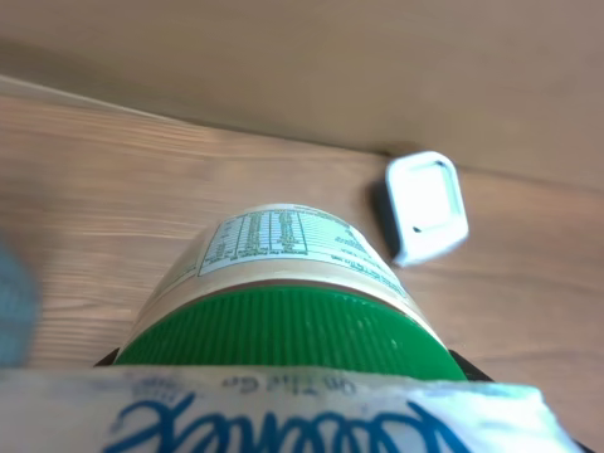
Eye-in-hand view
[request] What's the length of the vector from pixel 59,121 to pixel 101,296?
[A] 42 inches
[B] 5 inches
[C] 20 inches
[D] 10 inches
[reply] D
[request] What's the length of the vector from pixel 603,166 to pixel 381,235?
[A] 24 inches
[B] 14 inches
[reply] B
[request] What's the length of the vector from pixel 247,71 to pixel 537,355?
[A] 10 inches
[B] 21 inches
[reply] B
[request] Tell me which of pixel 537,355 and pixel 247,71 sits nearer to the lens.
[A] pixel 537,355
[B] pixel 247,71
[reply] B
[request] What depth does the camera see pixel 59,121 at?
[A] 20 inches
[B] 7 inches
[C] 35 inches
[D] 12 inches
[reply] A
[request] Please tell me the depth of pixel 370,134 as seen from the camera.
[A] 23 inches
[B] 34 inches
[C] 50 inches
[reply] A
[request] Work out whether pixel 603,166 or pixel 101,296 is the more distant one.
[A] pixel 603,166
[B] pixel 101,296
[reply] A
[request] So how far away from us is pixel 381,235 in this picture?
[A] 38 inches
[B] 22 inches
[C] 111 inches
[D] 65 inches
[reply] B
